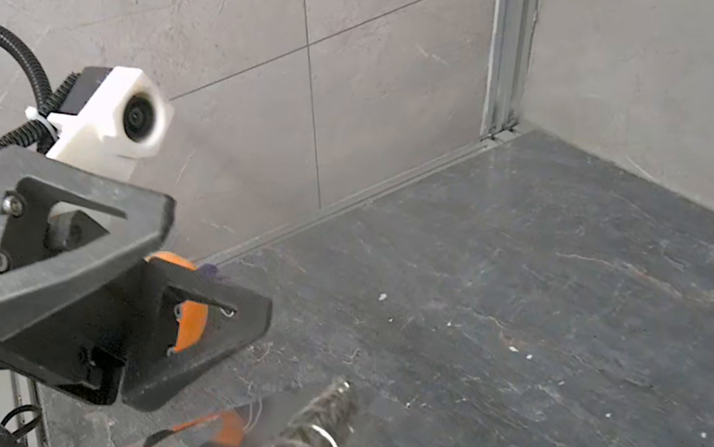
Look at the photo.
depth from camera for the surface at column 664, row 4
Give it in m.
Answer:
It's 0.749m away.
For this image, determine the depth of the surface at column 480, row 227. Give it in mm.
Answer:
Approximately 740mm.
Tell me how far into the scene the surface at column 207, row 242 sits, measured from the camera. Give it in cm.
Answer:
78.4cm, roughly.
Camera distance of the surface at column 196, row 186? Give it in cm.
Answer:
Its depth is about 73.9cm.
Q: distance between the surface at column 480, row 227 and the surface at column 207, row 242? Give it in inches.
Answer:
I get 13.3in.
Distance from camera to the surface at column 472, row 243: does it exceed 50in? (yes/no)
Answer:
no
